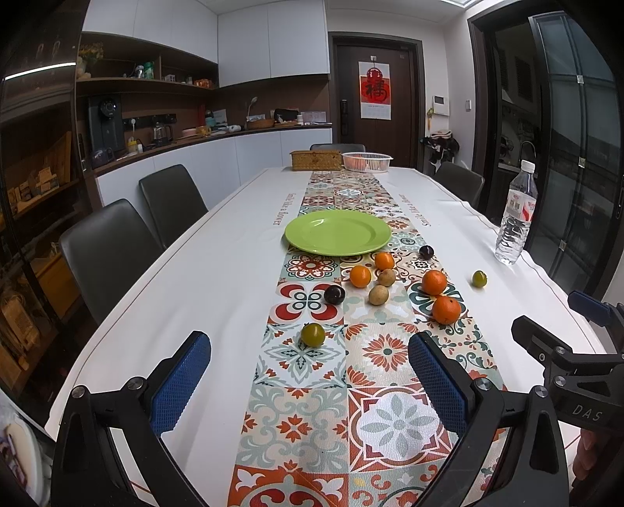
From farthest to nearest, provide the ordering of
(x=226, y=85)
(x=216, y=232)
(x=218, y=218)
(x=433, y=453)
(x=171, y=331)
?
(x=226, y=85), (x=218, y=218), (x=216, y=232), (x=171, y=331), (x=433, y=453)

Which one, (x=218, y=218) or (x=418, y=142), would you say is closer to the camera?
(x=218, y=218)

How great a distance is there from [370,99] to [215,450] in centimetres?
278.7

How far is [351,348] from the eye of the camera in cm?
26.4

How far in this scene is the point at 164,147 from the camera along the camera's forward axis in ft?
3.41

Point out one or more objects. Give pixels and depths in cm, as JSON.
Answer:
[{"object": "long white table", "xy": [218, 280], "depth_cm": 39.1}, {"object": "empty green plate", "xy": [337, 232], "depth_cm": 51.5}, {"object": "patterned runner", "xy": [312, 374], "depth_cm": 23.8}]

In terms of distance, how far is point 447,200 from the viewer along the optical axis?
29.28 inches

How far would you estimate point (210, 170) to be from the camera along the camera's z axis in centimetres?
156.4

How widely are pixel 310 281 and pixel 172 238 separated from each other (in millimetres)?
914

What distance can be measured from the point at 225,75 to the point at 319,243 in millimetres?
2186

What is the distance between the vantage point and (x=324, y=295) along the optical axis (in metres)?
0.33

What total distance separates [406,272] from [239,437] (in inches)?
13.62

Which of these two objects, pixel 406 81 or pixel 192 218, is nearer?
pixel 192 218

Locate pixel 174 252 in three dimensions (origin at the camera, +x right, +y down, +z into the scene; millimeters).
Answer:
(-310, -28, 489)

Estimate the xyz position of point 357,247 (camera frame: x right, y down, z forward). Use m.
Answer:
(0.090, -0.033, 0.447)

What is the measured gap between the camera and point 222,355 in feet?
0.85

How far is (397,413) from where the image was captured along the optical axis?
0.19 m

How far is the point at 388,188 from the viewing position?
2.754ft
